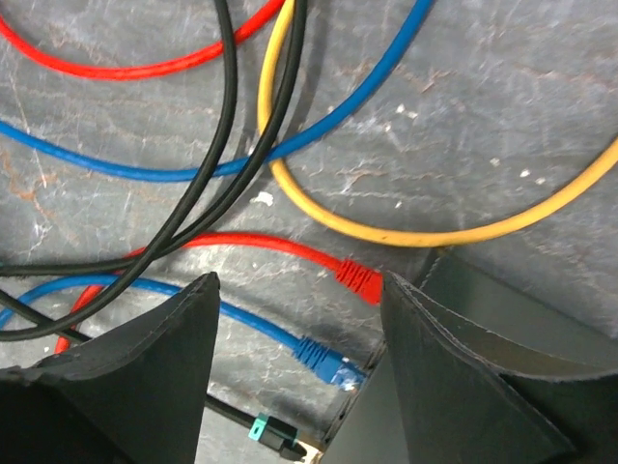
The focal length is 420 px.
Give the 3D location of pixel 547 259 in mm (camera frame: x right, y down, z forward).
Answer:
(105, 12, 184)

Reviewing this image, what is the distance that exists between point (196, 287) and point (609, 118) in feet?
0.58

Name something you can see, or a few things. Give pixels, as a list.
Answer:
- yellow sheathed cable [436, 236]

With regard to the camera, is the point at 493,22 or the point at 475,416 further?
the point at 493,22

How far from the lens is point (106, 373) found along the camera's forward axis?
0.06 metres

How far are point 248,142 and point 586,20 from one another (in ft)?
0.50

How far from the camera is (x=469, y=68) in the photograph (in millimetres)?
181

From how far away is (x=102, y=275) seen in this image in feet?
0.71

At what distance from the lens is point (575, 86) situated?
0.17 metres

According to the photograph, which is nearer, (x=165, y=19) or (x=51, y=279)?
(x=165, y=19)

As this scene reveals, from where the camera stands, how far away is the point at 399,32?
0.18m

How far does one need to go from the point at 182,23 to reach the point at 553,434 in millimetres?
214

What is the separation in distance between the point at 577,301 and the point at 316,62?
0.519 feet

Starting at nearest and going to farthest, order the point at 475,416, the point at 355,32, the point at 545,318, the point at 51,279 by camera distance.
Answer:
the point at 475,416 → the point at 545,318 → the point at 355,32 → the point at 51,279

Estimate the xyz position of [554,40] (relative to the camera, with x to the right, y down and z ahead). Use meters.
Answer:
(0.102, -0.080, 0.174)

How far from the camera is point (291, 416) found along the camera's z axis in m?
0.21

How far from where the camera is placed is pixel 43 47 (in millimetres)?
213

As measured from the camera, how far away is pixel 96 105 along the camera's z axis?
0.21m
